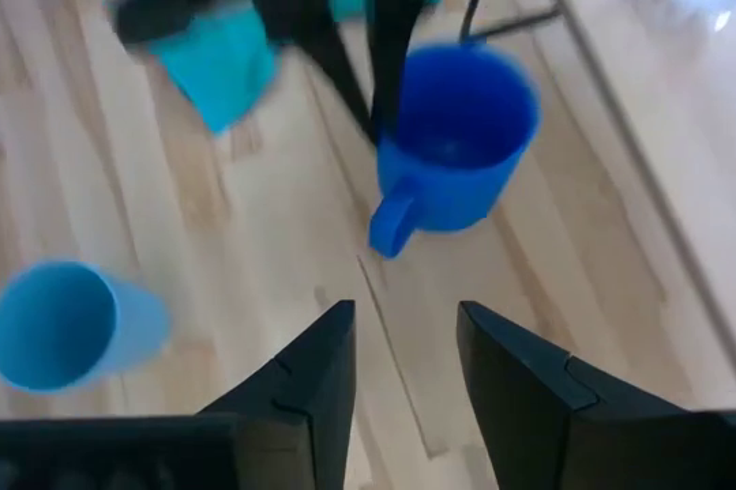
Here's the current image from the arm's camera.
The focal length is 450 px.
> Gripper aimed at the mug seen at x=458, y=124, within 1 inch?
no
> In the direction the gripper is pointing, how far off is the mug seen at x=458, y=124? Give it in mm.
about 189 millimetres
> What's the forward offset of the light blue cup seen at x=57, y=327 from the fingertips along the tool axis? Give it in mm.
about 167 millimetres
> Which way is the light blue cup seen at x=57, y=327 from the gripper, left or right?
left
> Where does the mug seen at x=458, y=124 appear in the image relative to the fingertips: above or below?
above
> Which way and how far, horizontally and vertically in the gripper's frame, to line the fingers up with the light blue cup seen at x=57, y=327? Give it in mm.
left 229 millimetres; down 105 millimetres
